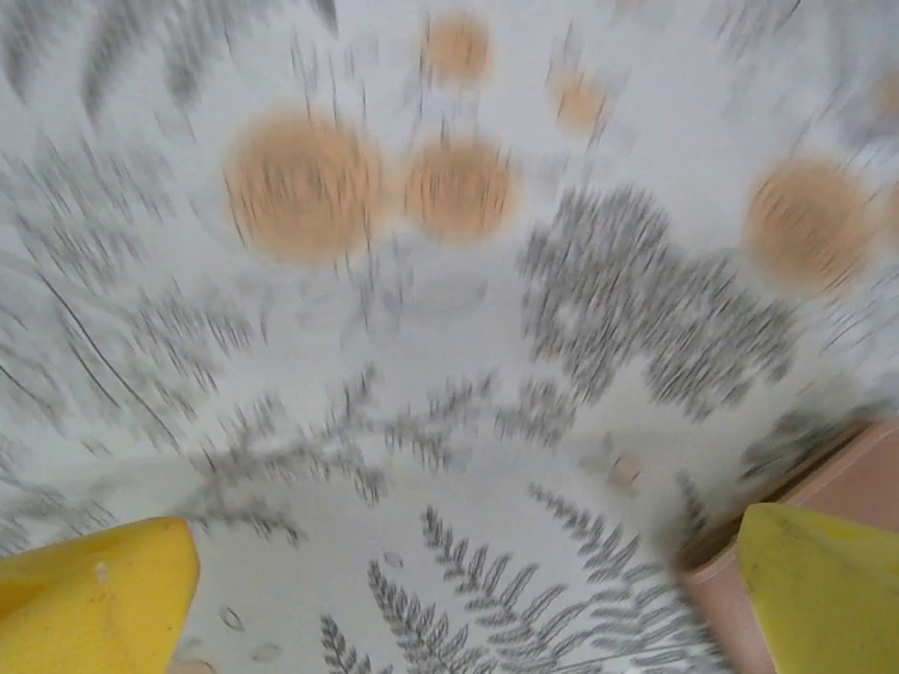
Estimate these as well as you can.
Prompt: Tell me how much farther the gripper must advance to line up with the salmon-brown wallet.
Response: That'd be 1.8 inches.

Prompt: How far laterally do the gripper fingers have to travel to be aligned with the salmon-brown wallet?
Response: 4.1 inches to the right.

